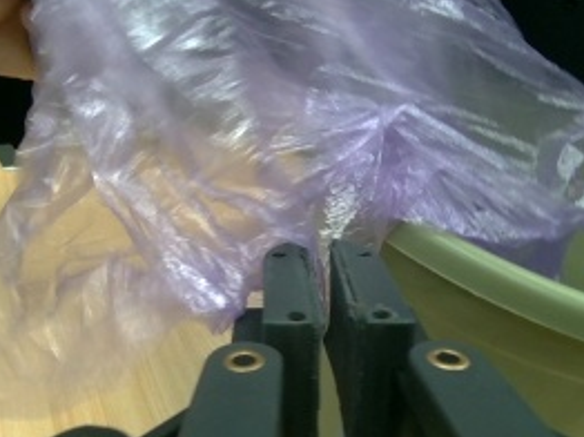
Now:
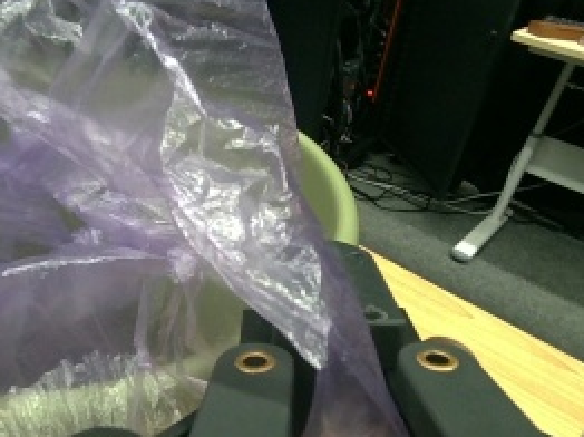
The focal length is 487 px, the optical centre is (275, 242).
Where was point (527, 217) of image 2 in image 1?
out of view
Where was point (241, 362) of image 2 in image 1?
on the gripper
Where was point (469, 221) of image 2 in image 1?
out of view
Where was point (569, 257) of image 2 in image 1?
out of view
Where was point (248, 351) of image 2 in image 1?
on the gripper
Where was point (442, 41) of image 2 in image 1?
out of view
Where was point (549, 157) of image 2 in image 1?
out of view
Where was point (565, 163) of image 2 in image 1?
out of view
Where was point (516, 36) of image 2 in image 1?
out of view
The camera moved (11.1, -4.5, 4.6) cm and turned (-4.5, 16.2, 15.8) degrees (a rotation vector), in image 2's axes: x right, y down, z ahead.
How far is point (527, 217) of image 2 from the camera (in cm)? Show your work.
Same point in image 1: out of view, so can't triangulate
Depth by eye ≈ 195.6 cm
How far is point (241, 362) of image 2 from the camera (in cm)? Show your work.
Same point in image 1: it moves with the camera, so can't triangulate
Depth by eye ≈ 7.2 cm
